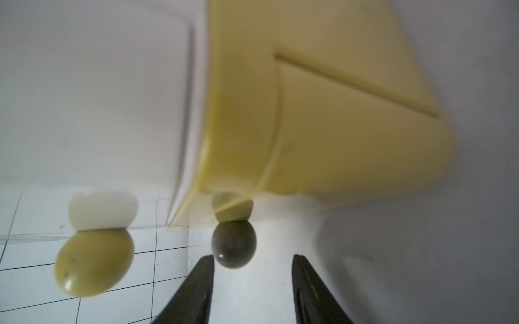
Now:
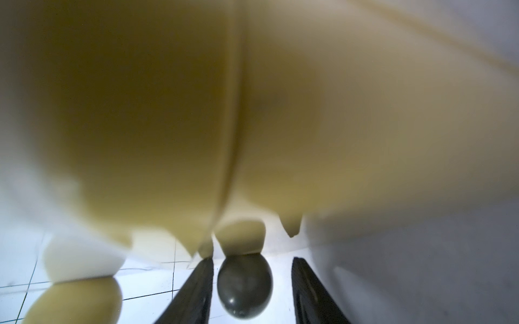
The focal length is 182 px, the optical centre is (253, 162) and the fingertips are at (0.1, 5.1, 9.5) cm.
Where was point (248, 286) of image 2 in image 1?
[235, 244]
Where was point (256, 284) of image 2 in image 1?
[243, 243]
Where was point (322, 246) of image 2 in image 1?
[306, 216]
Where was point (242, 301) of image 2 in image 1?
[231, 255]
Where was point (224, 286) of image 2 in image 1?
[216, 245]
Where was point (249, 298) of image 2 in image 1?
[236, 253]
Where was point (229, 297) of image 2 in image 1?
[220, 252]
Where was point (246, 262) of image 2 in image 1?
[235, 227]
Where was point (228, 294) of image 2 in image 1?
[220, 251]
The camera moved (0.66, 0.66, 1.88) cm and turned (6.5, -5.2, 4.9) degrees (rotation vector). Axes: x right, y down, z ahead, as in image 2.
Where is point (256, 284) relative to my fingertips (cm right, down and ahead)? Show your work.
In image 1: (243, 243)
Lens distortion: small, but non-square pixels can throw off triangulation
Depth ≈ 8.3 cm
Right of the camera ≈ 0.2 cm
Down from the camera ≈ 5.2 cm
Offset = (right, down, depth) - fingertips = (0.2, 5.2, 8.3) - (0.1, 5.1, 9.5) = (0.1, 0.1, -1.2) cm
Between the fingers? yes
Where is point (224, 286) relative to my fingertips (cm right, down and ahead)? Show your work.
In image 1: (216, 245)
Lens distortion: small
Corrected for the turn = (216, 245) rotated by (-6.5, 5.2, -4.9) degrees = (240, 272)
Parallax in x = 240 - 224 = 16 px
Pixels from centre = 240 - 253 = -13 px
Depth = (focal length * move right - pixels from centre * move ahead) / parallax = (182 * 0.66 - (-13) * 1.88) / 16 = (120.12 - (-24.44)) / 16 = 144.56 / 16 = 9.0 cm
Right of the camera ≈ -1.4 cm
Down from the camera ≈ 5.8 cm
Offset = (right, down, depth) - fingertips = (-1.4, 5.8, 9.0) - (0.1, 5.1, 9.5) = (-1.5, 0.7, -0.5) cm
Between the fingers? yes
